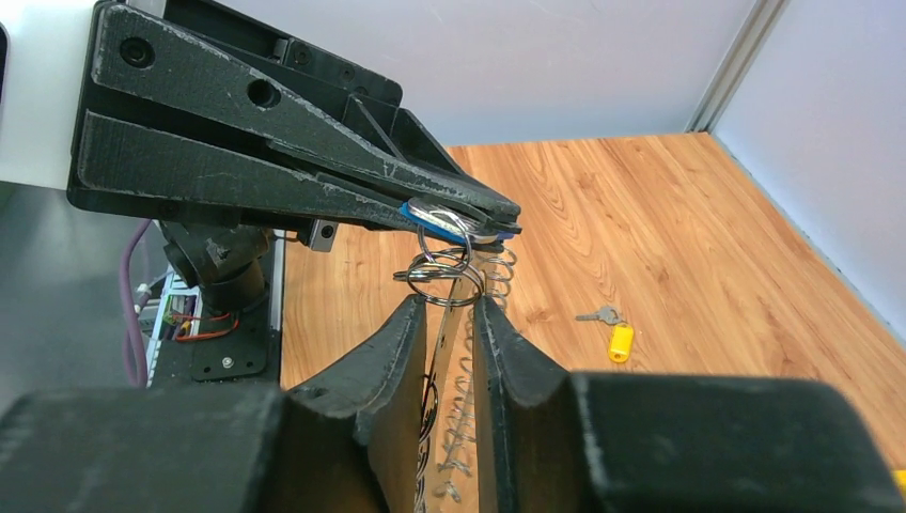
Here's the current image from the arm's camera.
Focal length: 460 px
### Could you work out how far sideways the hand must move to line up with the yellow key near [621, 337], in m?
Right by 0.20 m

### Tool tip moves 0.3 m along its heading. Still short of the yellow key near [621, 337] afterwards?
No

